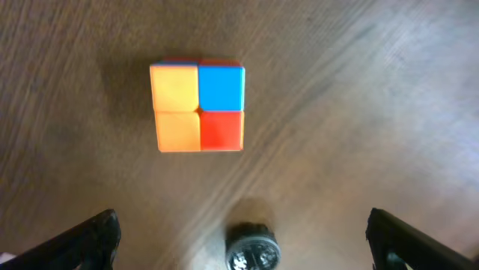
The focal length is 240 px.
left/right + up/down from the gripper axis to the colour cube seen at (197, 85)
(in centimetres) 2.2cm to the left and 4.0cm up
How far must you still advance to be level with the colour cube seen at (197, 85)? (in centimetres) around 5.8cm
